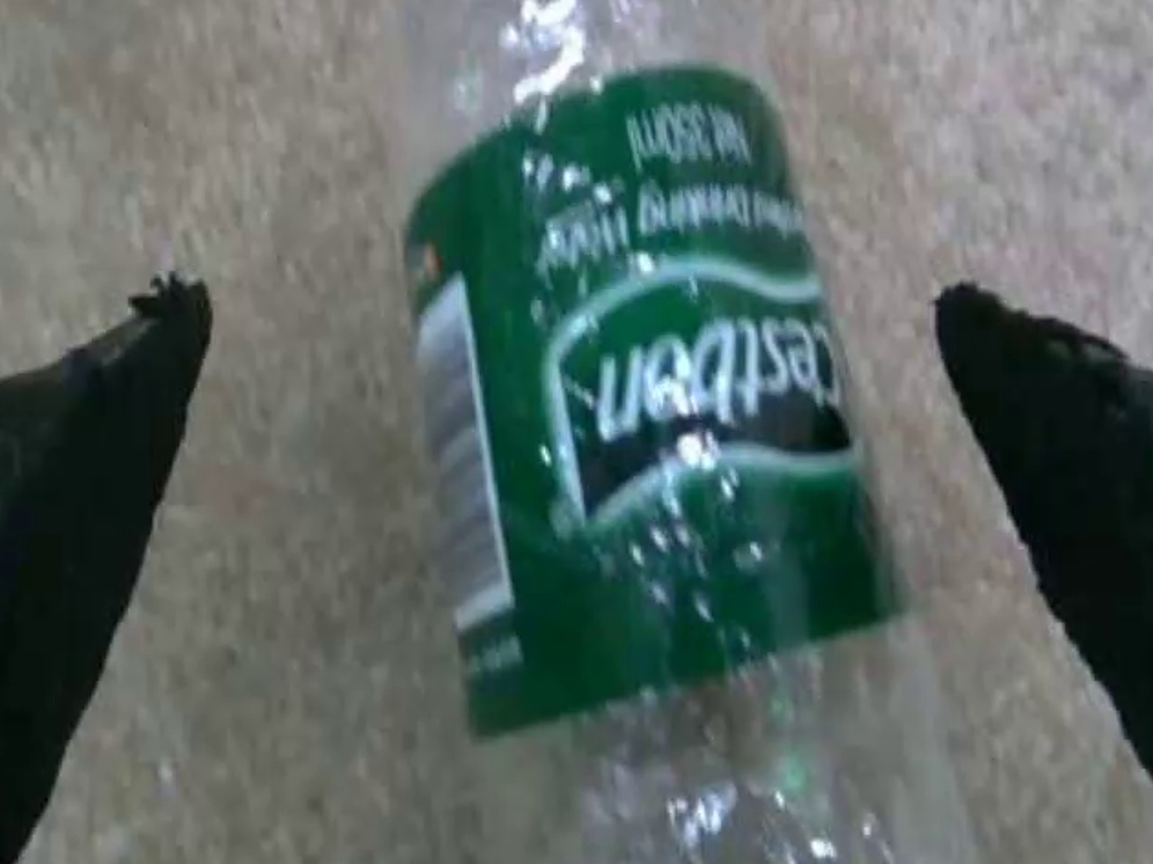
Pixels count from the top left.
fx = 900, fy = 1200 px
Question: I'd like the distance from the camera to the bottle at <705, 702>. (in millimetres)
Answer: About 97 millimetres

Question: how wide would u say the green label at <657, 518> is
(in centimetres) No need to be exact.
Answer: About 5 centimetres

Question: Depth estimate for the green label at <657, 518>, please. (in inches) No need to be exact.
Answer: About 4 inches

